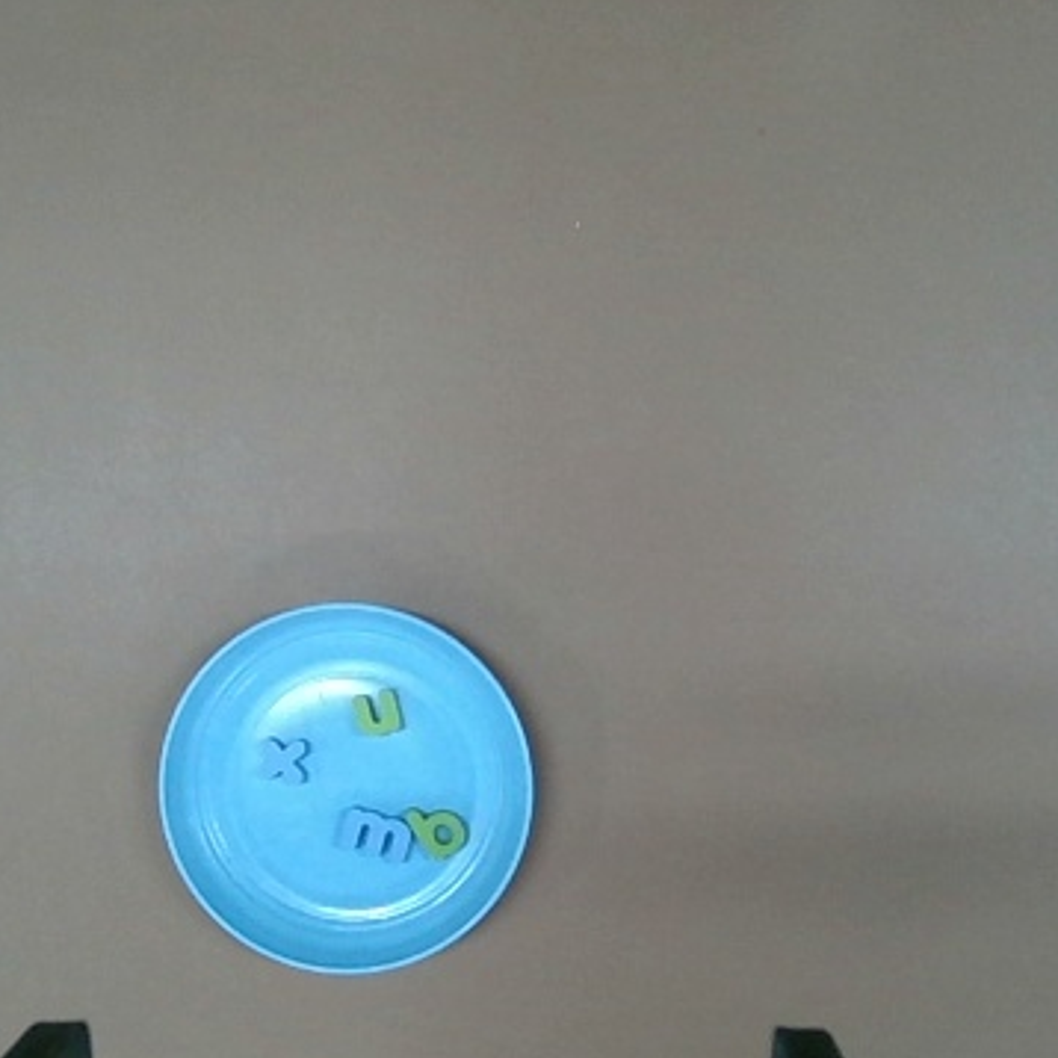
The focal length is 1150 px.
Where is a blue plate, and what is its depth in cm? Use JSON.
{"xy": [347, 766], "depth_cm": 63.0}
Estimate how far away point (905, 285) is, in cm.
61.6
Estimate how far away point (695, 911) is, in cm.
63.8
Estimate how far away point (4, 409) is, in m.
0.62
